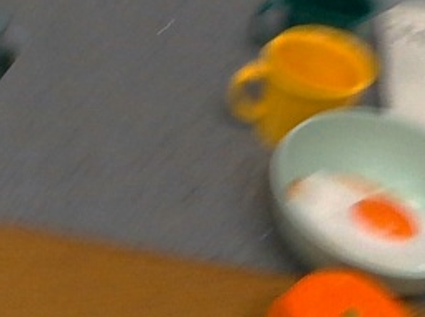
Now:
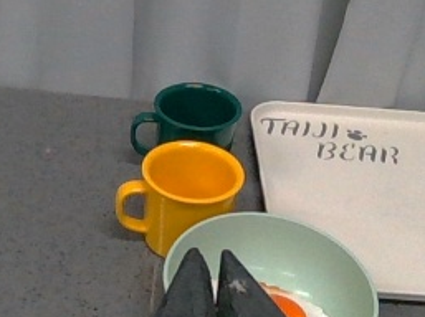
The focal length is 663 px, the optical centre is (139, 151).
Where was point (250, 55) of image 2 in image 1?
out of view
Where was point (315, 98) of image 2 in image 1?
out of view
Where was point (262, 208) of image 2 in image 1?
[385, 112]
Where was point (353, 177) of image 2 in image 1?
out of view
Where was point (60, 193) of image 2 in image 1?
[175, 70]
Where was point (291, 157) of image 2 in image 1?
out of view
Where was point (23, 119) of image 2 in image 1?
out of view
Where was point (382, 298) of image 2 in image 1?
out of view
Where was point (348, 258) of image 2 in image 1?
out of view
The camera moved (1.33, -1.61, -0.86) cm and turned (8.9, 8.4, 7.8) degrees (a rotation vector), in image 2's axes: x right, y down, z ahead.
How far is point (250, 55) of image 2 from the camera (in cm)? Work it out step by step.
Match in image 1: out of view, so can't triangulate
Depth ~ 68.0 cm
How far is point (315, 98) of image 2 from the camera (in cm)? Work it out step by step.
Match in image 1: out of view, so can't triangulate
Depth ~ 71.0 cm
